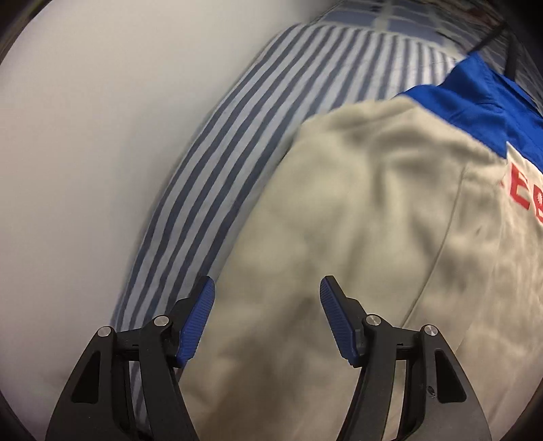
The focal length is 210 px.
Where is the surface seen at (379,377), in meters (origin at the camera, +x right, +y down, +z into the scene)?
(0.034, 0.047, 0.043)

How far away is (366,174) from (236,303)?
15.6 cm

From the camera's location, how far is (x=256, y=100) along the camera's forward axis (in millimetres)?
223

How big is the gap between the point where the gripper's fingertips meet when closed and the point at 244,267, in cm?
4.6

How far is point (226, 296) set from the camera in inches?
6.67

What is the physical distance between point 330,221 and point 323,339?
9.2 cm

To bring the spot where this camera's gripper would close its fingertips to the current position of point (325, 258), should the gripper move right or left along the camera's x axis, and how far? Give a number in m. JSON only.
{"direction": "right", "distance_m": 0.045}

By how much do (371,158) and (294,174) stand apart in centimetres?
7.2

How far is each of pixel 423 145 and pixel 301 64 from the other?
0.193m

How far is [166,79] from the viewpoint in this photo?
168mm

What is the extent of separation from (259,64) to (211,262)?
0.279 meters

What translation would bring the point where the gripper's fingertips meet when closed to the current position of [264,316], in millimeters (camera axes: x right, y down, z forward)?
(-2, 39, 24)

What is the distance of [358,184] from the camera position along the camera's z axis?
0.528ft

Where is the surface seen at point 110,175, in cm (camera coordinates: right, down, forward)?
(-15.9, -4.7, 16.5)

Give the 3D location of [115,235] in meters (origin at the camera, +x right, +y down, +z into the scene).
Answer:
(-0.171, 0.016, 0.192)

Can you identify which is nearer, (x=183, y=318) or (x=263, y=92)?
(x=183, y=318)

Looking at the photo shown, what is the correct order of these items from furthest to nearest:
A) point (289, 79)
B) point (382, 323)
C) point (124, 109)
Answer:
point (289, 79)
point (124, 109)
point (382, 323)

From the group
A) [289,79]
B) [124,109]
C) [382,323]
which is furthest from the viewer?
[289,79]

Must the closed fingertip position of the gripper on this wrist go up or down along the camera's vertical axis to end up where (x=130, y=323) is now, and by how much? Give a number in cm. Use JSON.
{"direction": "down", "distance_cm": 9.1}

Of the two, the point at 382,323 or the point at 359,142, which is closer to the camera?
the point at 382,323

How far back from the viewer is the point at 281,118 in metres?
0.204

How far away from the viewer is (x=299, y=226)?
16.7 centimetres

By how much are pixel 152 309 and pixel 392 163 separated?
280 mm

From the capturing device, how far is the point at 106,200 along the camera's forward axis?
0.561 feet

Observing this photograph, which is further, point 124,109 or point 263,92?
point 263,92

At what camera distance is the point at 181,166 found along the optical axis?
0.745 feet

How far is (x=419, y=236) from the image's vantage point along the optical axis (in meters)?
0.129
